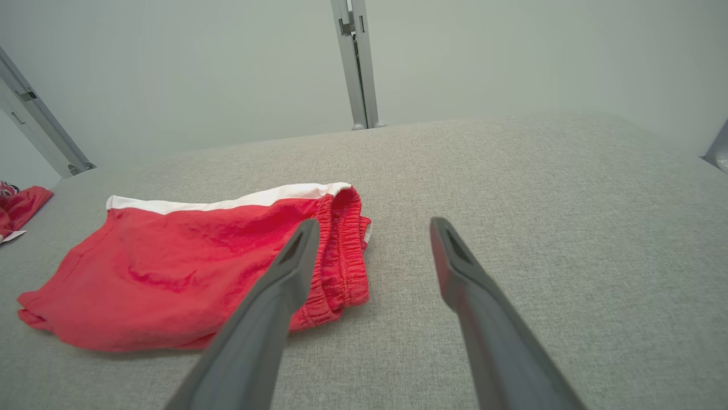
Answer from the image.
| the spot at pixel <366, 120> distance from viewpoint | 0.804 metres |
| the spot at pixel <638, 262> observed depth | 0.203 metres |
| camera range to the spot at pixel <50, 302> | 0.222 metres |
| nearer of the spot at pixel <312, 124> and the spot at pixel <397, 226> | the spot at pixel <397, 226> |
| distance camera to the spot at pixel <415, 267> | 0.228 metres |
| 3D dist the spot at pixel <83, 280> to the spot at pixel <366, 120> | 0.693 metres |
